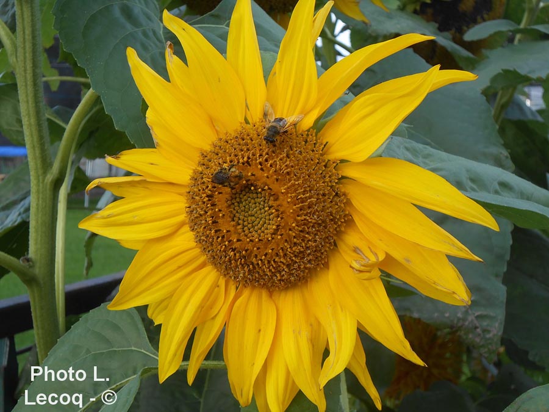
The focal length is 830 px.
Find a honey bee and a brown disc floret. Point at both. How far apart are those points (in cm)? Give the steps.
Honey bee: at (277, 123), depth ≈ 35.1 cm
Brown disc floret: at (266, 207), depth ≈ 36.7 cm
Offset in the image plane ≈ 3.6 cm
Depth offset = 36.7 - 35.1 = 1.6 cm
Straight-line distance = √(offset in the image plane² + depth offset²) = √(3.6² + 1.6²) = 3.9 cm
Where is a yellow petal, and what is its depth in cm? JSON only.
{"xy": [416, 188], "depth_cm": 32.3}
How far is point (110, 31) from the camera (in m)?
0.412
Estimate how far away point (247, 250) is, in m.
0.372
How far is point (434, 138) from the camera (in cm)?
48.4
